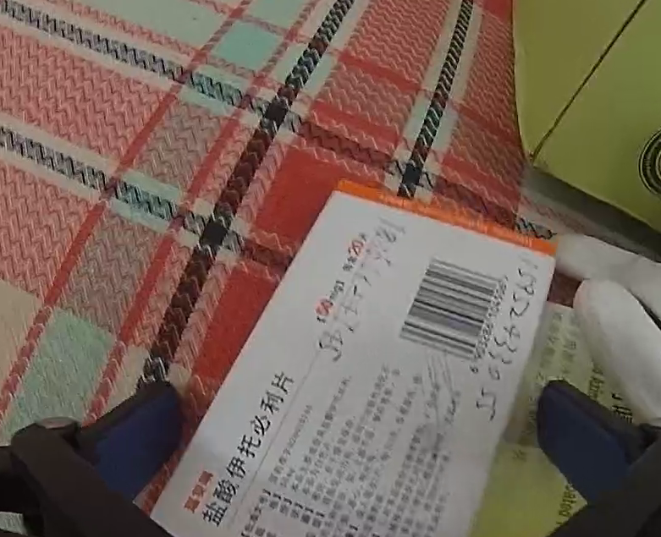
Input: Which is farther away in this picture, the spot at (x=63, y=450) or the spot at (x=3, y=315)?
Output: It's the spot at (x=3, y=315).
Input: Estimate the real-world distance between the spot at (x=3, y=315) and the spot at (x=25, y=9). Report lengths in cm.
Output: It comes to 11.5 centimeters.
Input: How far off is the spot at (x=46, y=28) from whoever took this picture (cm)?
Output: Looks like 19.1 centimeters.
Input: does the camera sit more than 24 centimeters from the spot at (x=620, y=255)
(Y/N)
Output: N
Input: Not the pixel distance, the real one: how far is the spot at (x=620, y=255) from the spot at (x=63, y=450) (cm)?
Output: ~16.6 centimeters
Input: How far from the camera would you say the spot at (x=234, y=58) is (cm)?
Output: Roughly 21.0 centimeters.
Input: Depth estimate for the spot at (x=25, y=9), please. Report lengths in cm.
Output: Around 19.2 centimeters.
